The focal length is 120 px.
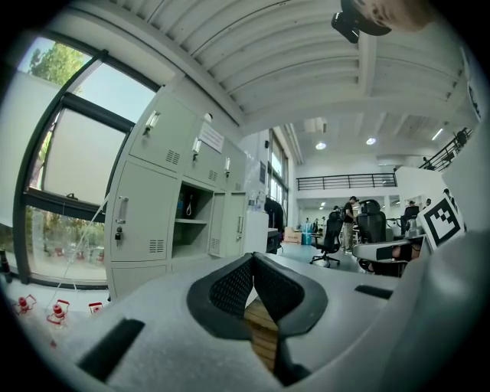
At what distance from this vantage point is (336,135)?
12.795 ft

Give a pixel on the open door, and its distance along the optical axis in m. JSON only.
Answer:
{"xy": [216, 224], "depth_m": 0.735}

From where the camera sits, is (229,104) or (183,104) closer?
(183,104)

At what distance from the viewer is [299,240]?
400.5cm

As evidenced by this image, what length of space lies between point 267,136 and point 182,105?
2.675 metres

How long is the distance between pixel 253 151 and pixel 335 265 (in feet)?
9.521

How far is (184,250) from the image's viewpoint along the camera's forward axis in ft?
2.238

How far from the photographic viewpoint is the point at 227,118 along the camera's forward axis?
1.583 meters

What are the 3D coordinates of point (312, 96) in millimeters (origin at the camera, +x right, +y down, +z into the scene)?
(879, -1354, 1155)

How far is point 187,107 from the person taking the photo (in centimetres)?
57.6

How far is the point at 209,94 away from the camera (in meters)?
1.190

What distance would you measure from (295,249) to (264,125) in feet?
11.339

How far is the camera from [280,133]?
432.3cm

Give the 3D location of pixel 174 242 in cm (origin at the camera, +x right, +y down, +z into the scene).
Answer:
(-58.5, 37.1, 79.5)

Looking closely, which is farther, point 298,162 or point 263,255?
point 298,162

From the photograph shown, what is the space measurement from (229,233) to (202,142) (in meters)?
0.617

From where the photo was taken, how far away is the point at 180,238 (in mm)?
913

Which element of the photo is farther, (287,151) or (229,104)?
(287,151)
